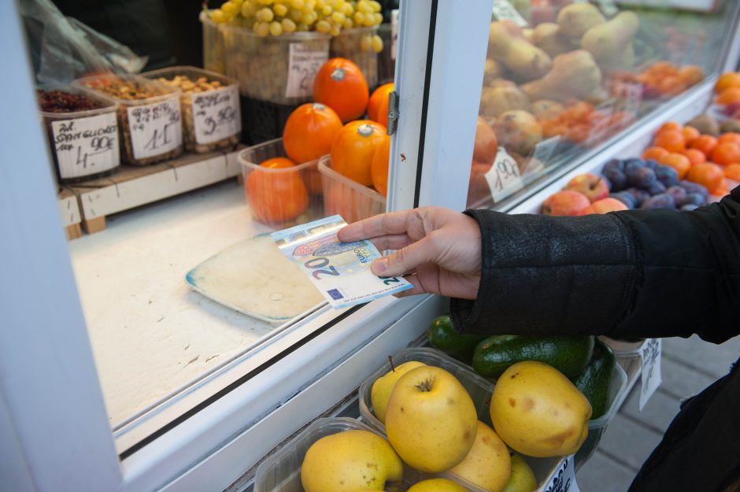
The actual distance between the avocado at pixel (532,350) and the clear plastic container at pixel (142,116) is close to 0.551 m.
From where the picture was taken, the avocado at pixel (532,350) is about 0.732 m away.
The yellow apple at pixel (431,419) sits 0.622 m from the camera.
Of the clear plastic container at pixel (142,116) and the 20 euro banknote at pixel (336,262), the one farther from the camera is the clear plastic container.
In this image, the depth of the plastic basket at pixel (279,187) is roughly 0.926 m.
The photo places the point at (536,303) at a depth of 0.673 m.
